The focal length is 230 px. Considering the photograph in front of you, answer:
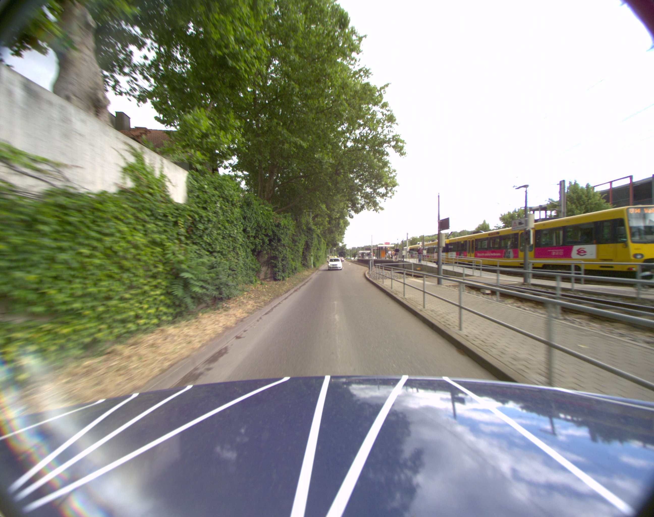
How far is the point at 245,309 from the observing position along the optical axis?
689 centimetres

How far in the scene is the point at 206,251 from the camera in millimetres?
5966

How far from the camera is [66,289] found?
3.00 metres

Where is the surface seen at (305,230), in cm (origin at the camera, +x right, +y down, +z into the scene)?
(-227, -304, 2324)

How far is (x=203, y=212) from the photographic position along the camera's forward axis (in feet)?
18.4

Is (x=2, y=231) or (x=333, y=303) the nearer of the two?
(x=2, y=231)

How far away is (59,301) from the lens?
282cm

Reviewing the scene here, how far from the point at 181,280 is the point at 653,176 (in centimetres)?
5164

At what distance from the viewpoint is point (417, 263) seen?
78.0 feet

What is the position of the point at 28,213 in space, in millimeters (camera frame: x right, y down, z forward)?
(-3518, -557, 2691)

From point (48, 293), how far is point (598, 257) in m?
19.2

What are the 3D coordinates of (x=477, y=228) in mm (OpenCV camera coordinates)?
(33235, -7266, 51189)

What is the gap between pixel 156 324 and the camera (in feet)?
14.0

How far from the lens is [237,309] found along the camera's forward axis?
6.86 meters

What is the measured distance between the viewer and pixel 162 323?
4492 mm

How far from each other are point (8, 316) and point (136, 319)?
1632 millimetres

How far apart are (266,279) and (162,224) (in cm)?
835

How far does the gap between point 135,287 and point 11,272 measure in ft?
5.08

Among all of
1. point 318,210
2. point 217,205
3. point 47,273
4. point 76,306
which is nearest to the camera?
point 47,273

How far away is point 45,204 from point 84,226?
1.36 feet

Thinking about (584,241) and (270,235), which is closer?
(270,235)

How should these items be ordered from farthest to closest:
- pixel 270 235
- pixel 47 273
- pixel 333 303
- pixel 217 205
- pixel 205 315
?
pixel 270 235 > pixel 333 303 > pixel 217 205 > pixel 205 315 > pixel 47 273

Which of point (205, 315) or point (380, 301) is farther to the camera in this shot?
point (380, 301)
